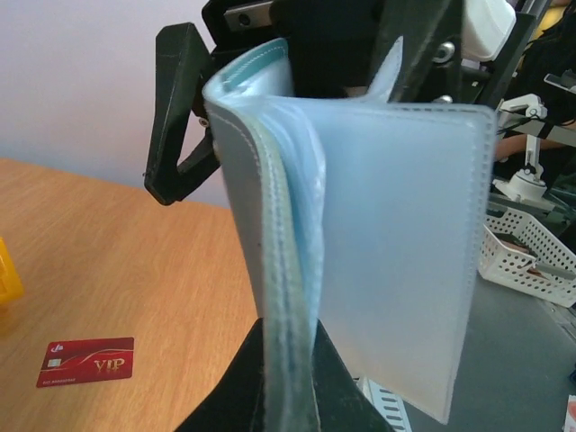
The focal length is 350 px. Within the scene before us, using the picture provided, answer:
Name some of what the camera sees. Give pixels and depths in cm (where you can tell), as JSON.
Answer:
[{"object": "holder", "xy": [395, 235]}, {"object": "dark red credit card", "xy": [86, 359], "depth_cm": 37.2}]

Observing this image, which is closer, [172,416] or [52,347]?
[172,416]

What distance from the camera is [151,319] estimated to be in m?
0.44

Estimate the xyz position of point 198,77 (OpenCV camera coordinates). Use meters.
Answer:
(-0.037, -0.058, 0.151)

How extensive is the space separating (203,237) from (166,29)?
1.607 feet

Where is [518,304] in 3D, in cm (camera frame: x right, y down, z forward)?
(45.0, 17.6, 67.3)

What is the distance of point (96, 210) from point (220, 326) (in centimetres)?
32.1

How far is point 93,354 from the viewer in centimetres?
37.9

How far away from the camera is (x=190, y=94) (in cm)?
14.6

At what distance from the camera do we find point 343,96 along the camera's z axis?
0.17m

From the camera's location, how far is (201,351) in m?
0.42

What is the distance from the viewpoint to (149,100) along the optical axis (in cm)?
65.1

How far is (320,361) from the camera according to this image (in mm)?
69

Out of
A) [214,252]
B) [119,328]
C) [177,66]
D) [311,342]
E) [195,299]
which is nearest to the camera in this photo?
[311,342]

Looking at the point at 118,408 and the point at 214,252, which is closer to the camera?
the point at 118,408

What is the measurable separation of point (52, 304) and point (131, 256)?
0.13m

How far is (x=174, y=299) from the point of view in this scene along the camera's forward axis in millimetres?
475

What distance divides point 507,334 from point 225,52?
25.25 inches
